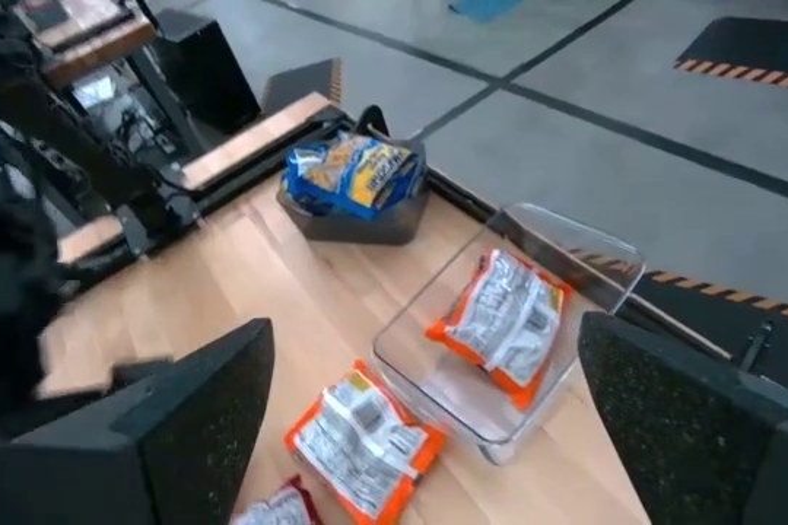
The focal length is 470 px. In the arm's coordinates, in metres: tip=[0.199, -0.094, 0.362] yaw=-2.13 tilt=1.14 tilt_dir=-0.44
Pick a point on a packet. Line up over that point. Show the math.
Packet: at (356, 436)
Where the gripper would land: below the picture
Error right in the picture ≈ -0.130 m
Error up in the picture ≈ 0.138 m
Picture right, in the arm's axes = (cos(yaw), sin(yaw)) = (cos(-2.13), sin(-2.13)) = (-0.531, -0.848)
Picture up, in the arm's axes = (-sin(yaw), cos(yaw)) = (0.848, -0.531)
Move = error right × picture right + error up × picture up = -0.130 × (-0.531, -0.848) + 0.138 × (0.848, -0.531) = (0.186, 0.037) m
New position = tip + move = (0.199, -0.094) + (0.186, 0.037) = (0.385, -0.057) m
Length of the move = √(0.186² + 0.037²) = 0.190 m
Lined up to begin with (within 0.02 m)? 0.190 ≥ 0.02, so no
